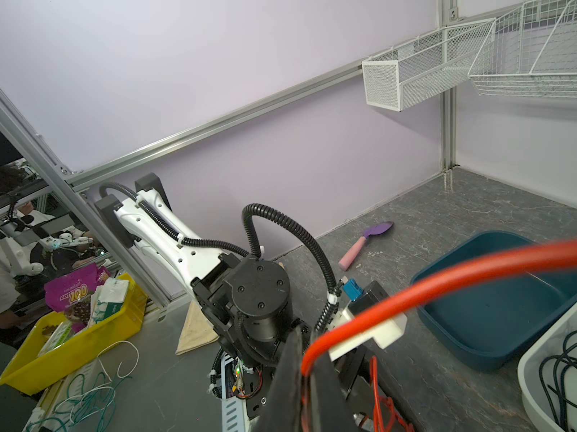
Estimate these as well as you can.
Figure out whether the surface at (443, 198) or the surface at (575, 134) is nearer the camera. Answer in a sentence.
The surface at (575, 134) is nearer the lens.
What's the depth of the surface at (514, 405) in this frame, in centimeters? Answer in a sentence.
I'd say 31.7 centimeters.
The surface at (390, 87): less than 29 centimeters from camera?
No
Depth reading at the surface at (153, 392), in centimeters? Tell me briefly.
Roughly 53.9 centimeters.
